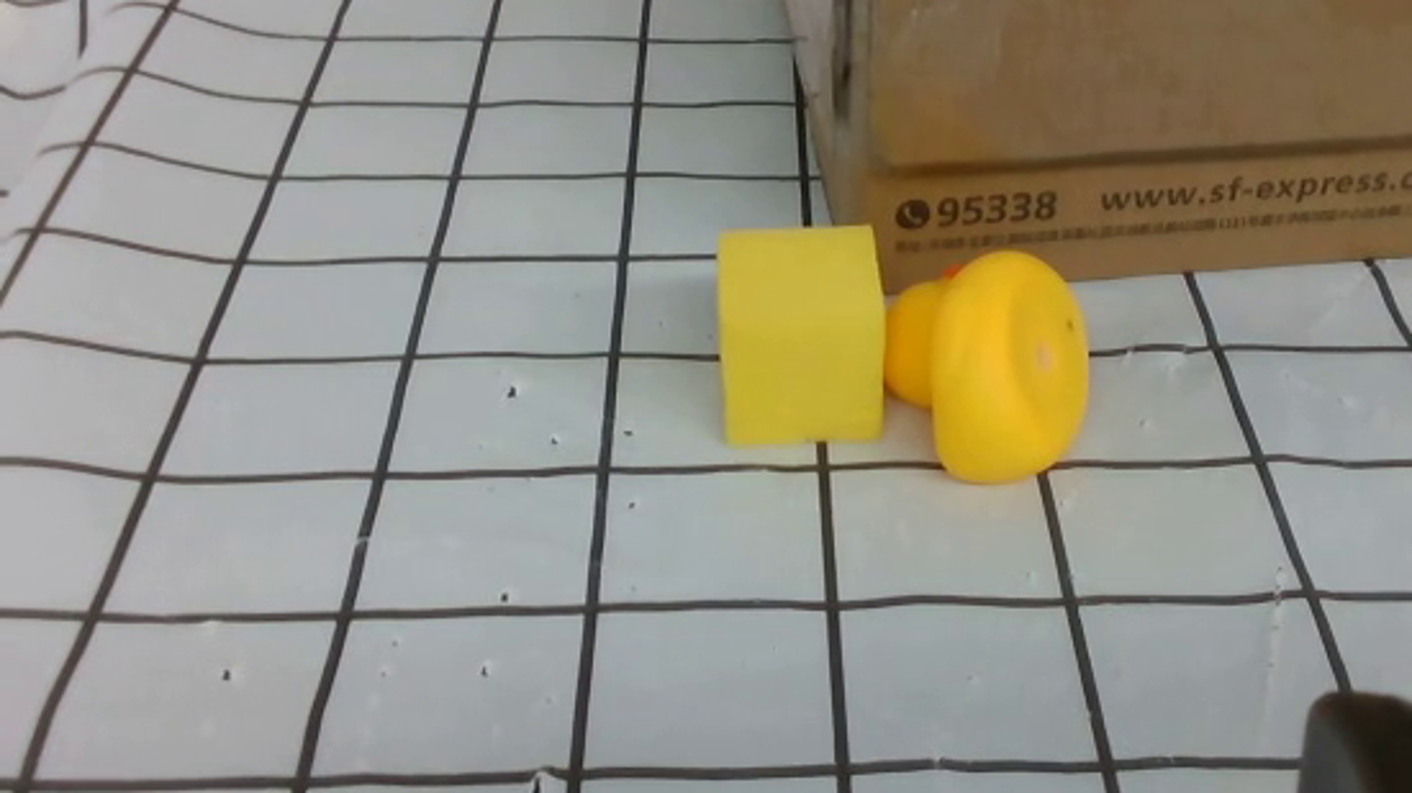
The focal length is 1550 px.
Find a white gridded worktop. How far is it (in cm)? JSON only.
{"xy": [514, 545], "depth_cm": 32.2}
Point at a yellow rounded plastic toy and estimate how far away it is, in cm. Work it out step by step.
Pixel: (1005, 365)
Edge pixels: (987, 255), (987, 481)
Size in the image = 481 - 255 = 226 px
Physical size ≈ 4.9 cm
Distance from the camera = focal length × physical size / size in the image = 1550 × 4.9 / 226 = 33.6 cm
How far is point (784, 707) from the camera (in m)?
0.29
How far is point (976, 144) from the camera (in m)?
0.36
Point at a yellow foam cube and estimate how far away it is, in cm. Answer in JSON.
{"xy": [799, 334], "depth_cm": 32.8}
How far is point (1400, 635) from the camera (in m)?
0.31
